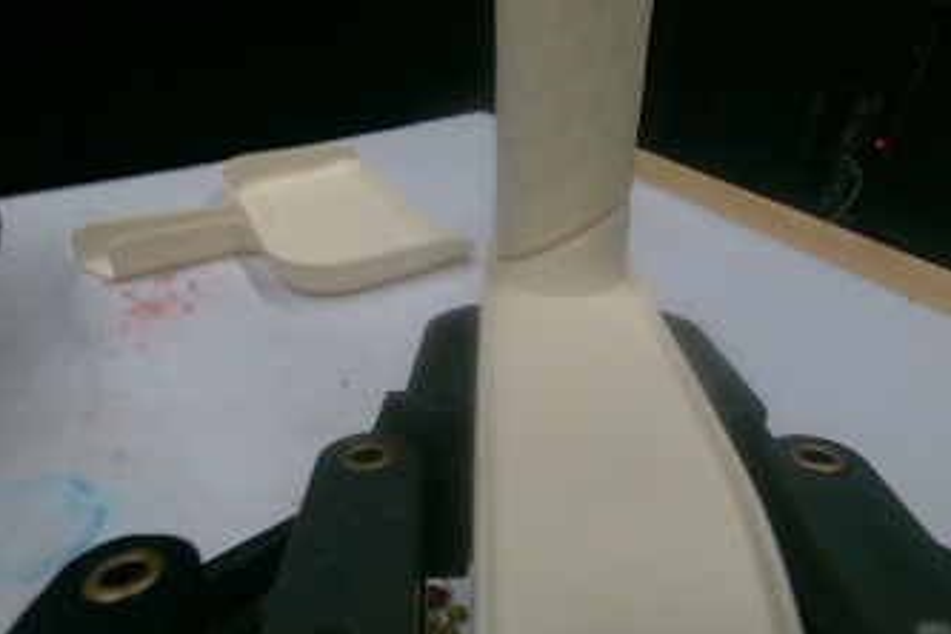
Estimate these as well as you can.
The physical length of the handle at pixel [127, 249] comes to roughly 9 centimeters.
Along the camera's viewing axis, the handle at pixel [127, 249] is 31 centimeters out.
